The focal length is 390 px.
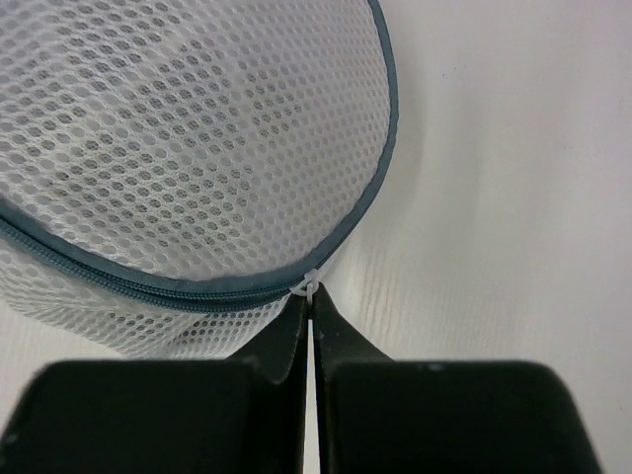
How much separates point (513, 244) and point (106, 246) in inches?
8.26

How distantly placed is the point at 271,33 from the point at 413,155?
0.13m

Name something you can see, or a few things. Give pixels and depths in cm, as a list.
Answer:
- closed zipper [148,290]: 10.6 cm

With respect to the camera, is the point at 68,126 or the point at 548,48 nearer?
the point at 68,126

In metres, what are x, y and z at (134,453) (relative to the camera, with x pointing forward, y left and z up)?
(0.029, 0.014, -0.017)

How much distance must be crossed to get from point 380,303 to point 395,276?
0.02 meters

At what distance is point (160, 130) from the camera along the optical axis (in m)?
0.10

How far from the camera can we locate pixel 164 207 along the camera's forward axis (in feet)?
0.35

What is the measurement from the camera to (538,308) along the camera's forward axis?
22.3 centimetres

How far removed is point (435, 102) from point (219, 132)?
15.7cm

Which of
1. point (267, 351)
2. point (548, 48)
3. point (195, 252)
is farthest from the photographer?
point (548, 48)

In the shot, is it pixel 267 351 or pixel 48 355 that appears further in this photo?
pixel 48 355

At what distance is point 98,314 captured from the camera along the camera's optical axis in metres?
0.11

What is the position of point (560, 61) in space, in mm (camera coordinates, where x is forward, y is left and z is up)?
(221, -143, 102)

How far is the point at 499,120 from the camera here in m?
0.22

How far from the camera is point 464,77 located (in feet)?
0.73

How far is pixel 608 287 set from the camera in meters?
0.22

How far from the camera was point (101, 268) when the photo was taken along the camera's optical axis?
100mm
